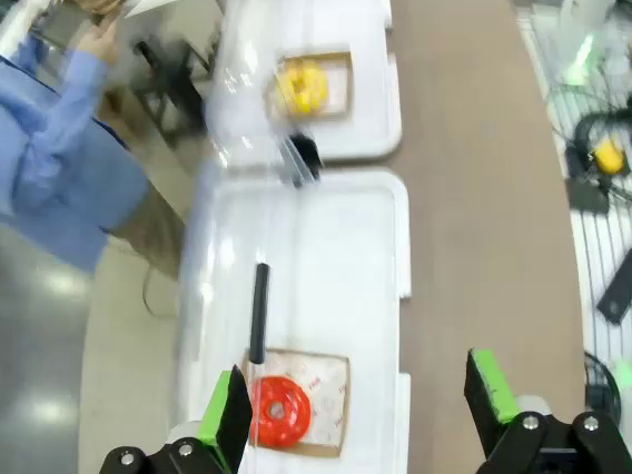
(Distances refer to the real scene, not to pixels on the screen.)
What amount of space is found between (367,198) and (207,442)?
0.502 metres

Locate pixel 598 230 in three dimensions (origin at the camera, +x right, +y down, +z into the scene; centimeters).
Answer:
(53.4, -1.6, 63.4)

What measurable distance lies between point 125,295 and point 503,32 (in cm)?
171.3

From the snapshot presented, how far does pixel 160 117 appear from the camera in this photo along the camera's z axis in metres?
1.912

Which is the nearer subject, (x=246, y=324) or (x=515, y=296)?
(x=246, y=324)

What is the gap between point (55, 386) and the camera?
157.8 cm

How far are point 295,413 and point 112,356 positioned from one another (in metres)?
1.423

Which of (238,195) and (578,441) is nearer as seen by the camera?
(578,441)

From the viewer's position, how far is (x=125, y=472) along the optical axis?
3.31 inches

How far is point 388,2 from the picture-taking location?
680 millimetres

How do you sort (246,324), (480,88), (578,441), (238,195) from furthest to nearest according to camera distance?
(480,88), (238,195), (246,324), (578,441)

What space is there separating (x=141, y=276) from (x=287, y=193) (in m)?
1.303

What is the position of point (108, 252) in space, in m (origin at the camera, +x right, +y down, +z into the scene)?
(-0.995, 0.065, 1.761)

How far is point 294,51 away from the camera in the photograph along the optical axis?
0.696 metres

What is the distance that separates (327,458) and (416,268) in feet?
0.925

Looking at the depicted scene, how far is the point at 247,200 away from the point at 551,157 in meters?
0.466

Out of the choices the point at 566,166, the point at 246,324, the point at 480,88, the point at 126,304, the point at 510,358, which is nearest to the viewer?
the point at 246,324

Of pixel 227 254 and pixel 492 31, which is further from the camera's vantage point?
pixel 492 31

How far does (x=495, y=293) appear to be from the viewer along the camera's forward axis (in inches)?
19.96

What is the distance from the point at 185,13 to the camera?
2132 millimetres

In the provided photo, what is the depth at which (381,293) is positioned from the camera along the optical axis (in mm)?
535

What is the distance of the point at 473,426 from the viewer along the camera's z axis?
454 mm

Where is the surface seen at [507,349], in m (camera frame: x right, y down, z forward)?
(0.255, 0.148, 0.479)
